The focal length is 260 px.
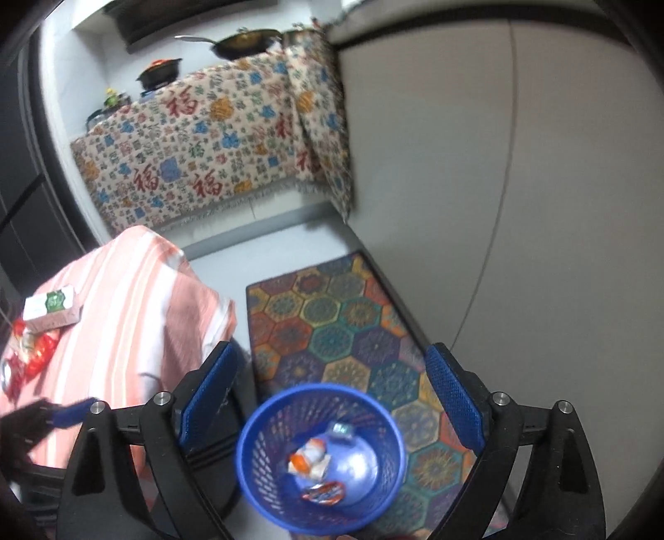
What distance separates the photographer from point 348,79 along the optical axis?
20.20 inches

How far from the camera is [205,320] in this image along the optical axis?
0.357m

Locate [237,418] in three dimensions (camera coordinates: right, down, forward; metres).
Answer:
(-0.238, 0.375, 0.559)

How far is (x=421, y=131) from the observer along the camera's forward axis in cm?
35.4

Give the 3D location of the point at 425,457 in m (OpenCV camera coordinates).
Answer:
(0.227, 0.431, 0.458)

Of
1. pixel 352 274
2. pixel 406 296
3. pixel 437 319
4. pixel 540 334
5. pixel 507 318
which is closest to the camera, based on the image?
pixel 540 334

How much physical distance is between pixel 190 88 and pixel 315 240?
834 millimetres

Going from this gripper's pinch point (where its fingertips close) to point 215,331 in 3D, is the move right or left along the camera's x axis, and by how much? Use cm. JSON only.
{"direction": "left", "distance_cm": 17.6}

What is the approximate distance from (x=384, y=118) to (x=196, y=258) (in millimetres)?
1074

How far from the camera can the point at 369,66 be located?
1.314ft

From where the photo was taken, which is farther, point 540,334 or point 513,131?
point 540,334

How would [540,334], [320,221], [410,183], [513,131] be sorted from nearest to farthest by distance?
[513,131], [540,334], [410,183], [320,221]

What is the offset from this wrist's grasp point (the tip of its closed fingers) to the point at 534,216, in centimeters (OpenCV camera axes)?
(22.3, -10.0, 8.0)

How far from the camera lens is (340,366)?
68.1 cm

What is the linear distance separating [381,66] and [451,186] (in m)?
0.278

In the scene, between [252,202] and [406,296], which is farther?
[252,202]

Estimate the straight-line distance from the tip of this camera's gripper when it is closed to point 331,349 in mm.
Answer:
624

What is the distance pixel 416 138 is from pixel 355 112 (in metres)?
0.271

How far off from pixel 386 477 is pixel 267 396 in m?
0.408

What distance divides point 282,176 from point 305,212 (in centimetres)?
23.0

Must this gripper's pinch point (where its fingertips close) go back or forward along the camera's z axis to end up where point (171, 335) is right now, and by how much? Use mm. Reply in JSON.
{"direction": "forward", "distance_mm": 133}

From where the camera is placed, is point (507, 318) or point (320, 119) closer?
point (507, 318)

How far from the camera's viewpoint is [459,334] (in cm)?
44.2

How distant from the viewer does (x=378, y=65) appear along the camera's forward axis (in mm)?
370

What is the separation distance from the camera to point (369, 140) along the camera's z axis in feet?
1.815

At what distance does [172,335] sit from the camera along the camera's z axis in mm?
264

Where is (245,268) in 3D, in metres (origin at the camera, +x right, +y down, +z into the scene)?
(-0.356, -0.025, 1.056)
